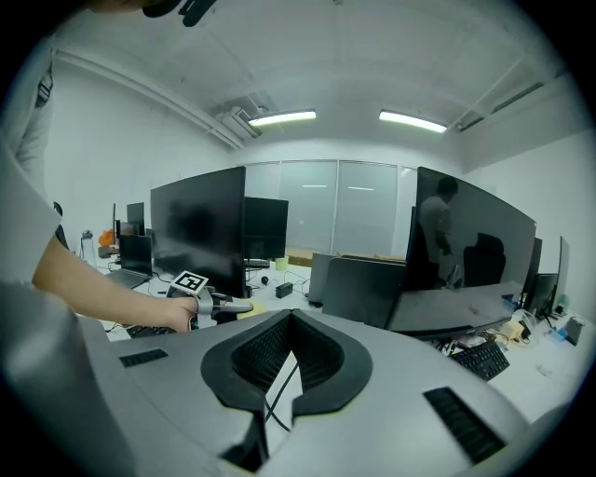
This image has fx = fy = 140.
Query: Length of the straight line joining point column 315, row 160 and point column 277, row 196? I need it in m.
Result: 1.04
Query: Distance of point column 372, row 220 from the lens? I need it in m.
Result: 2.46
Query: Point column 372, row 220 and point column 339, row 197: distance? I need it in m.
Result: 0.76
